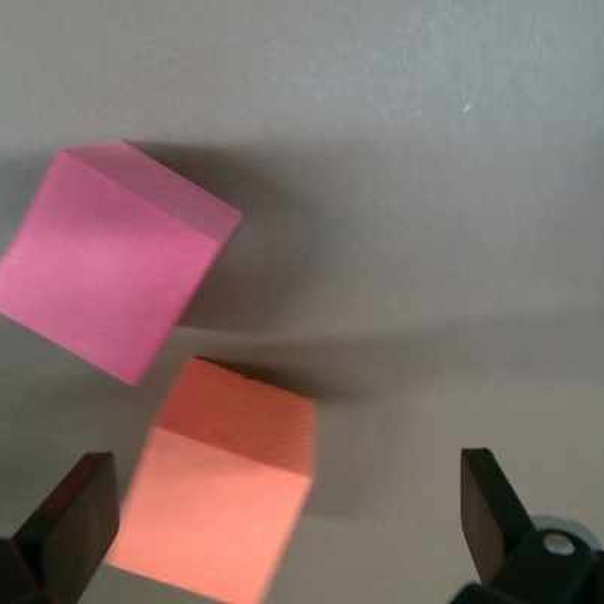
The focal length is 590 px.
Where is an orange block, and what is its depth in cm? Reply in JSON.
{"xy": [221, 499], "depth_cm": 21.4}
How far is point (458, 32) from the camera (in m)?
0.232
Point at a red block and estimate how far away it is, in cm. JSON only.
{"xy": [109, 258], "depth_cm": 19.2}
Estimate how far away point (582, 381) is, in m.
0.264
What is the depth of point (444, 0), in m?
0.230
